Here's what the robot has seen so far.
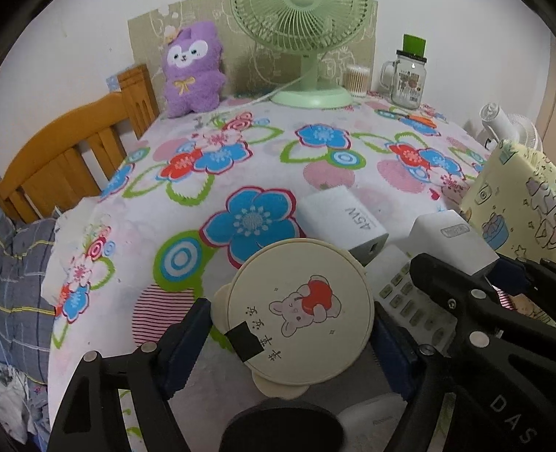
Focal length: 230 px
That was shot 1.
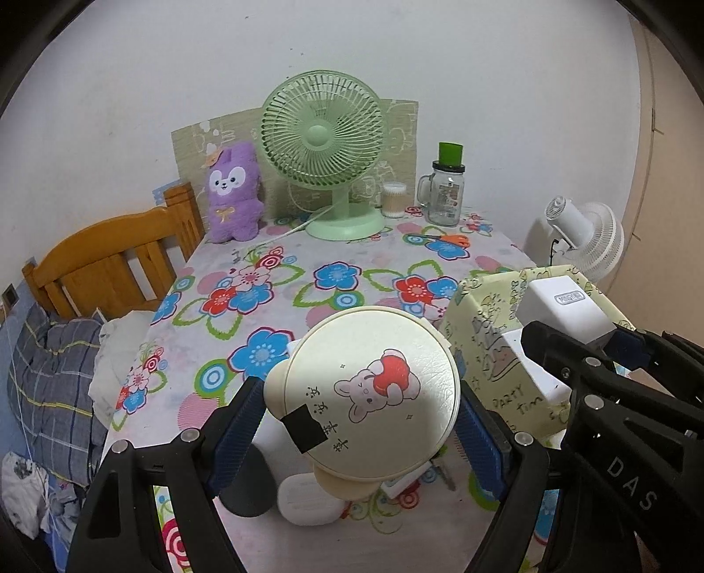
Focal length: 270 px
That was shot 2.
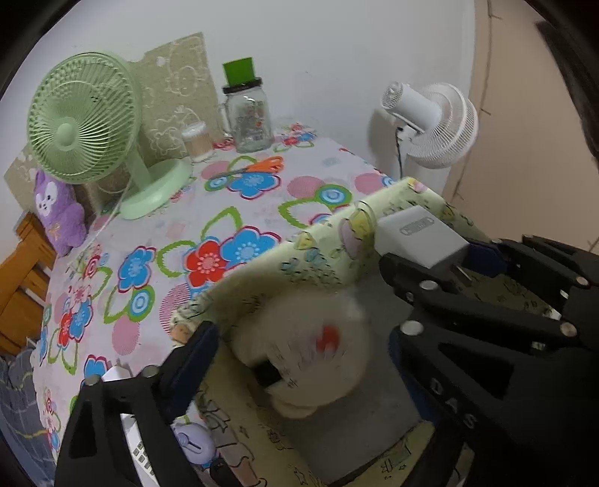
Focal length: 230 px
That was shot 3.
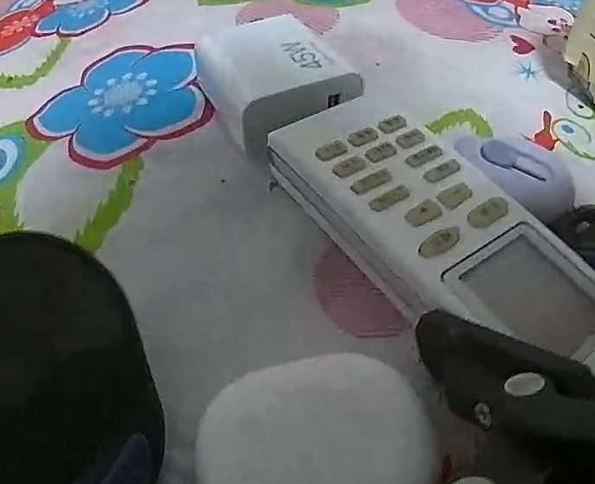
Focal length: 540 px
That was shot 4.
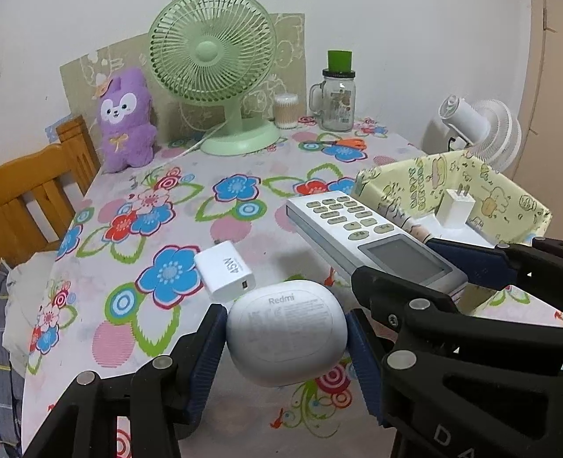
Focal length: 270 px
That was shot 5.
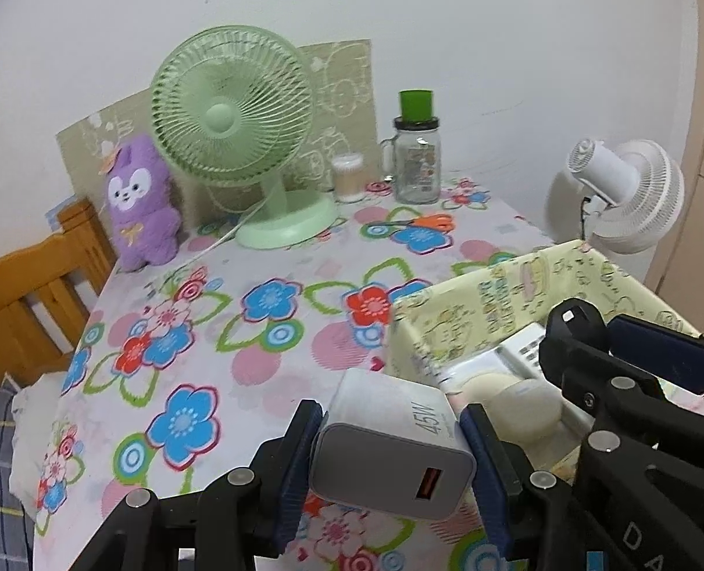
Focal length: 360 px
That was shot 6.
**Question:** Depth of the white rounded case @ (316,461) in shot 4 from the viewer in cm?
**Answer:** The camera sees the white rounded case @ (316,461) in shot 4 at a depth of 9.9 centimeters.

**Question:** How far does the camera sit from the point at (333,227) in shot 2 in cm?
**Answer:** The distance from the camera to the point at (333,227) in shot 2 is 51.9 centimeters.

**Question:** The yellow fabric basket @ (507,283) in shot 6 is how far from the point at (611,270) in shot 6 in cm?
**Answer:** distance from the point at (611,270) in shot 6 to the yellow fabric basket @ (507,283) in shot 6 is roughly 9.7 centimeters

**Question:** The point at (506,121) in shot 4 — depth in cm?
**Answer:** Looking through the camera, the point at (506,121) in shot 4 is about 20.0 centimeters away.

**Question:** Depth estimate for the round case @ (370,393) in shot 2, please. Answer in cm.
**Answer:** The round case @ (370,393) in shot 2 is at a depth of 10.1 centimeters.

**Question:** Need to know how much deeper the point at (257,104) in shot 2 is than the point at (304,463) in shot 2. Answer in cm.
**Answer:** Compared with the point at (304,463) in shot 2, the point at (257,104) in shot 2 is farther from the lens by 24.0 centimeters.

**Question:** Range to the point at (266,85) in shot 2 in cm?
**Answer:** From where the picture was taken, the point at (266,85) in shot 2 is about 42.2 centimeters away.

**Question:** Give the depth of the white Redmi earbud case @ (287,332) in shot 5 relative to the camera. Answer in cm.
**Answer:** The depth of the white Redmi earbud case @ (287,332) in shot 5 is 10.3 centimeters.

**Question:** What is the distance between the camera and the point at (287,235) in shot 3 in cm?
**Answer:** As far as I can tell, the point at (287,235) in shot 3 is 26.3 centimeters from the camera.

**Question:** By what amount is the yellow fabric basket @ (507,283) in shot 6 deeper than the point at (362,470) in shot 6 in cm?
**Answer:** The yellow fabric basket @ (507,283) in shot 6 sits deeper in the scene than the point at (362,470) in shot 6, by 17.2 centimeters.

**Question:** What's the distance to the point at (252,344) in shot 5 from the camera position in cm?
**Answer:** The distance between the lens and the point at (252,344) in shot 5 is 10.0 centimeters.

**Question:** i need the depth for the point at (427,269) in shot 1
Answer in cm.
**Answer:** The point at (427,269) in shot 1 has a depth from the camera of 9.1 centimeters.

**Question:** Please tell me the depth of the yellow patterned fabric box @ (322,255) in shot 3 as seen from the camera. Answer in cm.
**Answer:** From where the picture was taken, the yellow patterned fabric box @ (322,255) in shot 3 is about 14.7 centimeters away.

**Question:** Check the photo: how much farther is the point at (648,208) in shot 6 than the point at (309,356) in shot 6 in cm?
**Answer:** Subtracting the depth of the point at (309,356) in shot 6 from that of the point at (648,208) in shot 6 gives 19.0 centimeters.

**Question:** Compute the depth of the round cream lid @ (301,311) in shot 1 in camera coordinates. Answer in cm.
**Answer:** The round cream lid @ (301,311) in shot 1 has a depth from the camera of 9.8 centimeters.

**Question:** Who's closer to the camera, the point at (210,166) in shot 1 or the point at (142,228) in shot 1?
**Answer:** Looking at the point at (210,166) in shot 1 and the point at (142,228) in shot 1, the camera sits closer to the point at (142,228) in shot 1.

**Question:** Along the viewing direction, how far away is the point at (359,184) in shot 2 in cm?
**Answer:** As far as I can tell, the point at (359,184) in shot 2 is 61.8 centimeters from the camera.

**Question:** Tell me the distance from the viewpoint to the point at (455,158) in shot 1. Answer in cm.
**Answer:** Looking through the camera, the point at (455,158) in shot 1 is about 26.2 centimeters away.

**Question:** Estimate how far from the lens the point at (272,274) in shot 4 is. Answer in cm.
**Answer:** The camera's distance to the point at (272,274) in shot 4 comes out to 15.4 centimeters.

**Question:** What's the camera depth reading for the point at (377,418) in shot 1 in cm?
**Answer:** In camera coordinates, the point at (377,418) in shot 1 has a depth of 8.3 centimeters.

